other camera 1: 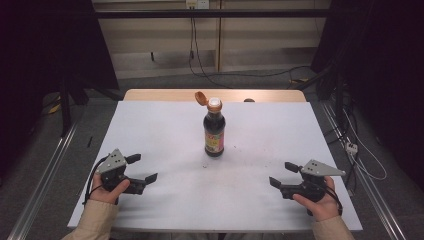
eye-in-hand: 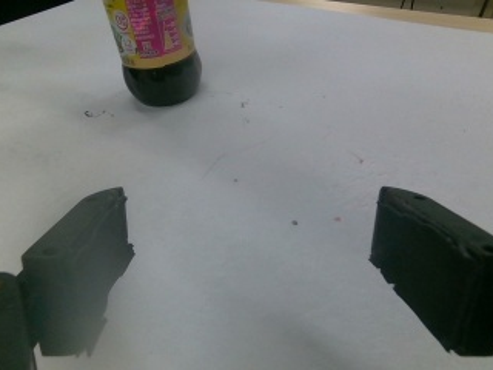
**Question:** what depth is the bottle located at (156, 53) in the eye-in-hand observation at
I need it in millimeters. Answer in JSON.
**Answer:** {"estimate_mm": 237}

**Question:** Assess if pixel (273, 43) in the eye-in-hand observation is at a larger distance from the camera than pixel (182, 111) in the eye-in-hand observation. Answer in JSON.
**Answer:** {"estimate": true}

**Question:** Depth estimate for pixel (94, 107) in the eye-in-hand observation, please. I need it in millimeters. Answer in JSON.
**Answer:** {"estimate_mm": 279}

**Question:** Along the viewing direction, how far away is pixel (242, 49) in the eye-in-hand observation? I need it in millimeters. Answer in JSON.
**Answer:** {"estimate_mm": 343}

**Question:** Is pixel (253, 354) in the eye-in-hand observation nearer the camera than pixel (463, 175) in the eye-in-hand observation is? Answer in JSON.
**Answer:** {"estimate": true}

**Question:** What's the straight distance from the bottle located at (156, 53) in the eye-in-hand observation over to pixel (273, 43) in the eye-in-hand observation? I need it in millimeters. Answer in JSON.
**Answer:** {"estimate_mm": 155}

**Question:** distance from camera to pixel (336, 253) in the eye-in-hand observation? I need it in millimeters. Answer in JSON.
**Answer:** {"estimate_mm": 163}

